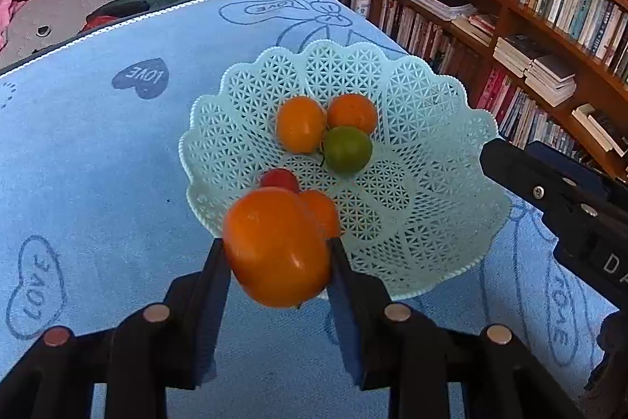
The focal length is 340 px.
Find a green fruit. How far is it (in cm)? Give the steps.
Location: (347, 147)
Endpoints: (323, 150), (371, 150)
Size in pixels = 371 - 323 = 48 px
Physical size: about 3.4 cm
Distance from the camera = focal length * physical size / size in pixels = 340 * 3.4 / 48 = 24.1 cm
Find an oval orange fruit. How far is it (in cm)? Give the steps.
Location: (275, 245)
Endpoints: (246, 194), (303, 301)
Size in pixels = sqrt((303 - 246)^2 + (301 - 194)^2) = 121 px
Physical size: about 3.9 cm
Distance from the camera = focal length * physical size / size in pixels = 340 * 3.9 / 121 = 11.0 cm
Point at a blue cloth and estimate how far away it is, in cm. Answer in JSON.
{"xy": [30, 205], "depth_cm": 23.2}
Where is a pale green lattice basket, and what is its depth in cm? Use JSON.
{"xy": [421, 213], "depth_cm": 22.6}
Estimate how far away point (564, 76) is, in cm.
91.4
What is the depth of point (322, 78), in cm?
28.6
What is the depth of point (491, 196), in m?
0.186
